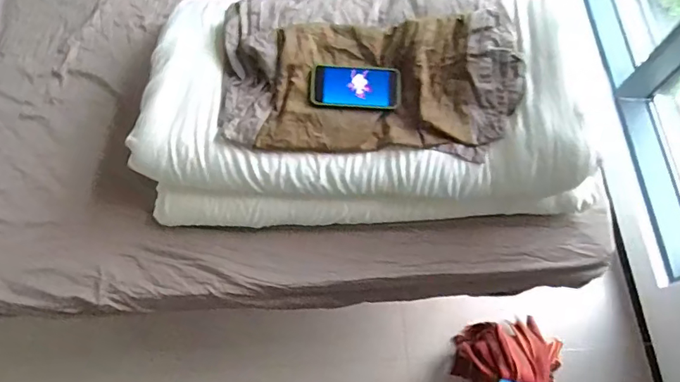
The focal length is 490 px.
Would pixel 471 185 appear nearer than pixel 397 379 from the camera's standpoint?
Yes

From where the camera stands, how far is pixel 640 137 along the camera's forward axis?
4.961 feet

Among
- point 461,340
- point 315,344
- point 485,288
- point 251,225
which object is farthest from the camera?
point 315,344

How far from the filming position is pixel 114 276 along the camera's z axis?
978mm

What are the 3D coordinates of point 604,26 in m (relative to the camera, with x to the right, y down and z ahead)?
(0.864, -0.538, 1.594)

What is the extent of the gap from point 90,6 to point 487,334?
1347 mm

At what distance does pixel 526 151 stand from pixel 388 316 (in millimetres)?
808

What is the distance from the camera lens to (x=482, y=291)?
1.091 meters

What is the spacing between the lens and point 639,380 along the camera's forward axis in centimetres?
138.9

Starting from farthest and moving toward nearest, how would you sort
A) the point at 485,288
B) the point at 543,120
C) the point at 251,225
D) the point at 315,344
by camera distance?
the point at 315,344 → the point at 485,288 → the point at 251,225 → the point at 543,120

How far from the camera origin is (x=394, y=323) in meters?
1.505

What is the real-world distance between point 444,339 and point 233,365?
2.301 ft

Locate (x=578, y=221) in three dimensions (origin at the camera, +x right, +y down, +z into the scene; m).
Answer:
(0.499, 0.063, 1.024)

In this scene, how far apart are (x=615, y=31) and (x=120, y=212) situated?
61.47 inches

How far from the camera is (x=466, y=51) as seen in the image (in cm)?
89.3

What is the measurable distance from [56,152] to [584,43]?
1.587 meters

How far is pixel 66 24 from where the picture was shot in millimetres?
1187

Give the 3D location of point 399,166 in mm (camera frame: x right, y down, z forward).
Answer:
(111, -47, 912)

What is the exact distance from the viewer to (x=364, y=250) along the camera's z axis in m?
1.070

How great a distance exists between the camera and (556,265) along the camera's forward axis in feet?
3.413

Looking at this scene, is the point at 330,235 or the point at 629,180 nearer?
the point at 330,235

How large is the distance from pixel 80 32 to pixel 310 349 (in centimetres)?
111.5

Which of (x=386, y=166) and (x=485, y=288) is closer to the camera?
(x=386, y=166)
